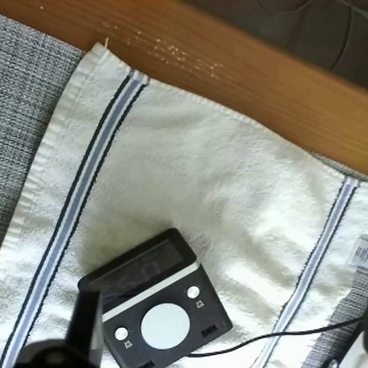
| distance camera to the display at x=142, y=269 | 411 mm |
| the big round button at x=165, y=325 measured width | 40 mm |
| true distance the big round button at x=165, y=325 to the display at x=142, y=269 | 51 mm |
